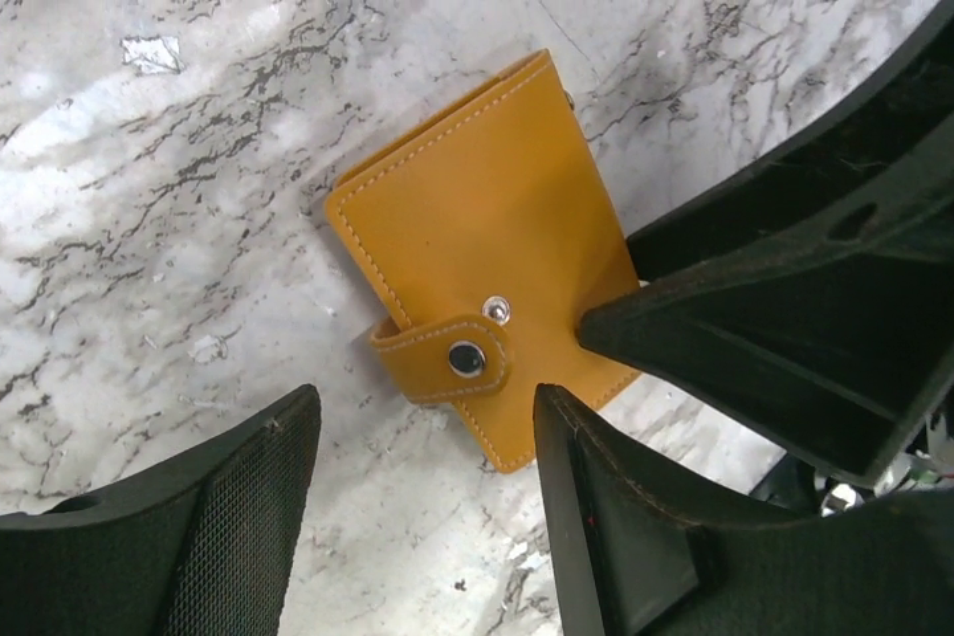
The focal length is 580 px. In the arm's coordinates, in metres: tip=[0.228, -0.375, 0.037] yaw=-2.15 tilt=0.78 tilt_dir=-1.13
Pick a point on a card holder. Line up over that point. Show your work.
Card holder: at (475, 219)
Going straight down, the gripper lands at: (412, 386)
Error right in the image ≈ 0.019 m
Error up in the image ≈ 0.044 m
Image right, in the arm's axes = (cos(yaw), sin(yaw)) = (cos(-2.15), sin(-2.15)) = (-0.547, -0.837)
Image up, in the arm's axes = (-sin(yaw), cos(yaw)) = (0.837, -0.547)
Move = error right × image right + error up × image up = 0.019 × (-0.547, -0.837) + 0.044 × (0.837, -0.547) = (0.026, -0.040) m
Target = tip + move = (0.228, -0.375) + (0.026, -0.040) = (0.254, -0.415) m
Distance to move = √(0.026² + (-0.040)²) = 0.048 m
Lined up to begin with (within 0.02 m)? 0.048 ≥ 0.02, so no
